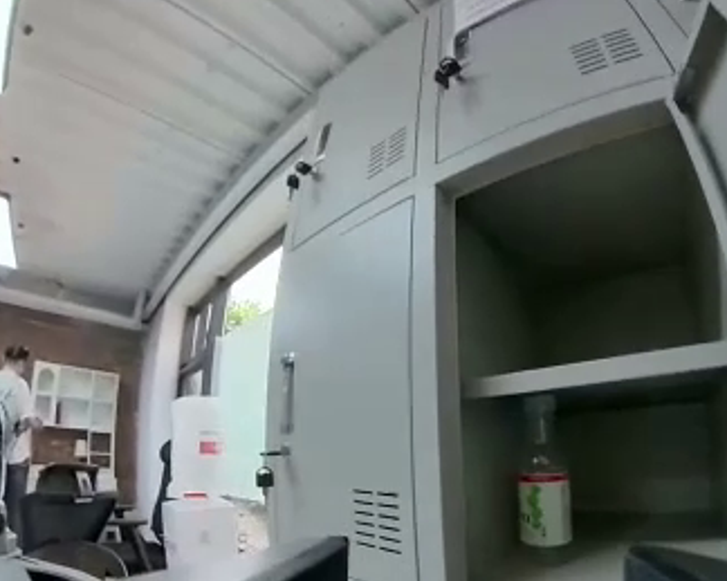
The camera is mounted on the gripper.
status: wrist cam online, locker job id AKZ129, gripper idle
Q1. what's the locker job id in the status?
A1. AKZ129

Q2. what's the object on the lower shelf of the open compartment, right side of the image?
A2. It's a clear bottle with a label on it.

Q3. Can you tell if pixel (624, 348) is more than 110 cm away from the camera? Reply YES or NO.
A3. NO

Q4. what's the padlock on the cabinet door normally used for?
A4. keeping the door locked

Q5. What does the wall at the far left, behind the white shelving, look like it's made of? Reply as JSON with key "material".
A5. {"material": "brick"}

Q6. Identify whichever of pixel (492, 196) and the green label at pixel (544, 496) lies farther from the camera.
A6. Pixel (492, 196)

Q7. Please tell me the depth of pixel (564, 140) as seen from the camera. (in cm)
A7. About 28.2 cm

